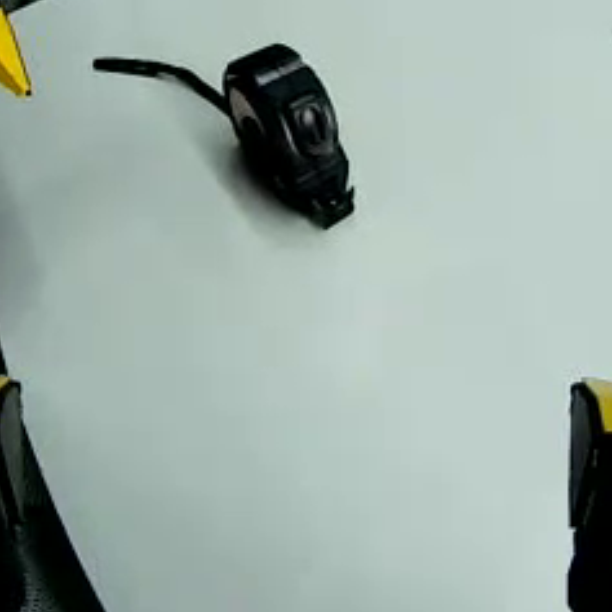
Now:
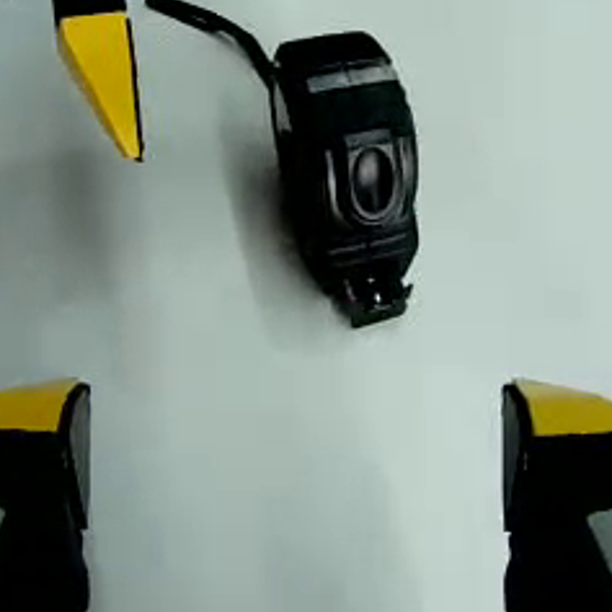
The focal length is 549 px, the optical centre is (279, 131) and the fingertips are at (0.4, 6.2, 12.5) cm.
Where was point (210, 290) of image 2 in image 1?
[224, 234]
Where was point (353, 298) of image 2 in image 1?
[320, 208]
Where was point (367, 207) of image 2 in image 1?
[314, 143]
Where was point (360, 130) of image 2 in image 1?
[297, 97]
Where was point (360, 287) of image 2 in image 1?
[322, 200]
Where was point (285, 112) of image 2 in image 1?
[245, 104]
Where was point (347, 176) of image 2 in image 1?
[296, 126]
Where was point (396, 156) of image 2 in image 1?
[321, 108]
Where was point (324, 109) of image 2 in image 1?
[272, 91]
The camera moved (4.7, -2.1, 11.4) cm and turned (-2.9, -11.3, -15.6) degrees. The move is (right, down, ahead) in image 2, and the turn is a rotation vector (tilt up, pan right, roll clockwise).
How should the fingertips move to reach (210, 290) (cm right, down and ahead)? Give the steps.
Same point in image 1: (224, 234)
Lens distortion: small
With the camera's turn undone = (224, 234) rotated by (2.9, 11.3, 15.6) degrees = (310, 202)
Shift in x = 310 - 210 = 100 px
Pixels from centre = 310 - 279 = 31 px
Depth = (focal length × move right - pixels from centre × move ahead) / shift = (549 × 4.7 - 31 × 11.4) / 100 = (2580.3 - 353.4) / 100 = 2226.9 / 100 = 22.3 cm
Right of the camera ≈ -2.9 cm
Down from the camera ≈ 6.7 cm
From the fingertips = (right, down, depth) - fingertips = (-2.9, 6.7, 22.3) - (0.4, 6.2, 12.5) = (-3.3, 0.5, 9.8) cm
Is that point where the fingertips would close? no
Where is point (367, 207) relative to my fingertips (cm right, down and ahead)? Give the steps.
Same point in image 1: (314, 143)
Lens distortion: small
With the camera's turn undone = (314, 143) rotated by (2.9, 11.3, 15.6) degrees = (423, 140)
Shift in y = 140 - 207 = -67 px
Pixels from centre = 140 - 131 = 9 px
Depth = (focal length × move down - pixels from centre × move ahead) / shift = (549 × (-2.1) - 9 × 11.4) / (-67) = (-1152.9 - 102.6) / (-67) = -1255.5 / (-67) = 18.7 cm
Right of the camera = (x - centre x) × depth / focal length = (367 - 279) × 18.7 / 549 = 3.0 cm
Down from the camera = (y - centre y) × depth / focal length = (207 - 131) × 18.7 / 549 = 2.6 cm
From the fingertips = (right, down, depth) - fingertips = (3.0, 2.6, 18.7) - (0.4, 6.2, 12.5) = (2.6, -3.6, 6.2) cm
Is that point where the fingertips would close? no
